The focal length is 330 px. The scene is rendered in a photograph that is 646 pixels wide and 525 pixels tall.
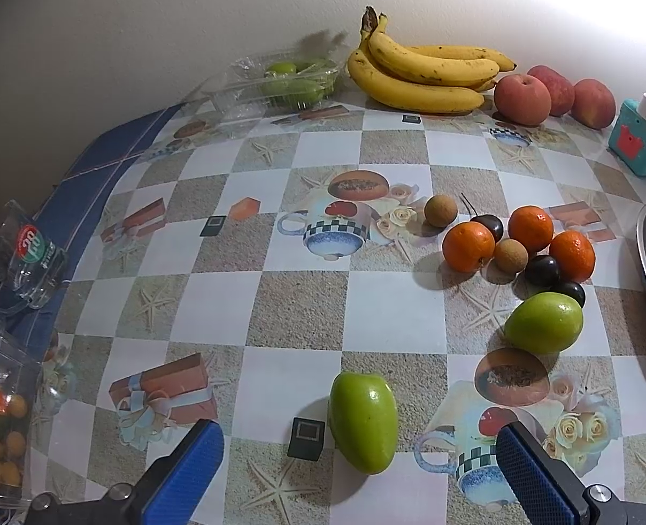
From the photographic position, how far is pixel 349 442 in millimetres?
144

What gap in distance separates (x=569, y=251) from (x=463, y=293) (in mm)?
88

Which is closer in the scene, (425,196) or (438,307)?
(438,307)

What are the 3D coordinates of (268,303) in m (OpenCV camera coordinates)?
(-0.039, 0.028, 0.234)

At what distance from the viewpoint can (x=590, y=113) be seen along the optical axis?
12.63 inches

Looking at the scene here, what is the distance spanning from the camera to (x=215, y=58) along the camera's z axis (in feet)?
1.517

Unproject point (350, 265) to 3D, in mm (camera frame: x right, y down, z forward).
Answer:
(20, 2, 242)

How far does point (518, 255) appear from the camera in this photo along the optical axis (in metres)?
0.204

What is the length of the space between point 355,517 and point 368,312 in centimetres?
13.1

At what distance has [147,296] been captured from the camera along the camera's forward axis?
26.0cm

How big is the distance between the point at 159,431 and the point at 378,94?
15.92 inches

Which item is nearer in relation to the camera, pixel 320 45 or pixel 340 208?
pixel 340 208

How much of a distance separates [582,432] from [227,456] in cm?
23.1

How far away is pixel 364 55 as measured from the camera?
35.8 centimetres

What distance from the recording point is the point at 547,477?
5.7cm

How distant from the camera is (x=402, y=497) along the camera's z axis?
0.143 m

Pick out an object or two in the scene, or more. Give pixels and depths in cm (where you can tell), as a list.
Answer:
- glass mug (23, 264)
- green fruit (362, 423): 14.5 cm

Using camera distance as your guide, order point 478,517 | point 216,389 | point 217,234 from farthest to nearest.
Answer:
point 217,234 > point 216,389 > point 478,517
